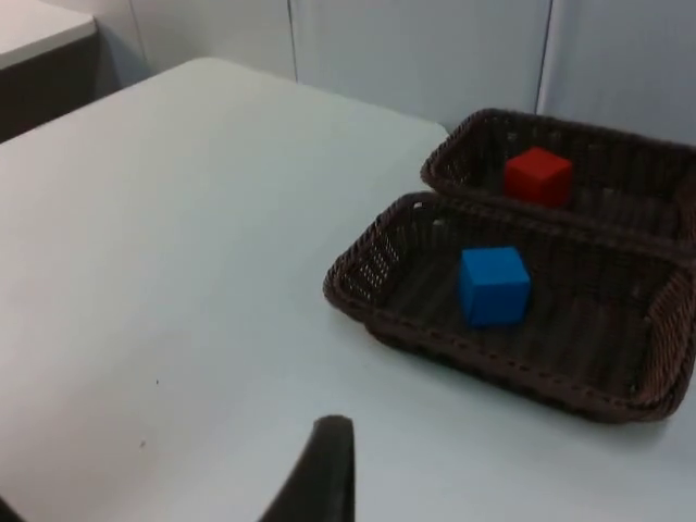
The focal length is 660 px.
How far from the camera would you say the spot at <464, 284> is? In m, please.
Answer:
0.60 meters.
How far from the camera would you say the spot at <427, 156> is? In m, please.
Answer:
0.87 meters.
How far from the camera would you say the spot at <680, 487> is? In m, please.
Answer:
0.48 meters.
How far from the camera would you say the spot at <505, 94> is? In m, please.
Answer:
0.85 meters.
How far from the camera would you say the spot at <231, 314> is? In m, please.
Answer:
0.65 meters.
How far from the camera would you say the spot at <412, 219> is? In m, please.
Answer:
0.67 meters.
